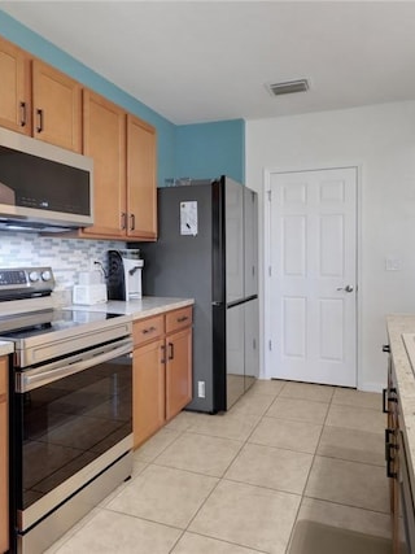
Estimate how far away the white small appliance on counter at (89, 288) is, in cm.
264.6
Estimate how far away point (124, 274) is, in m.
2.922
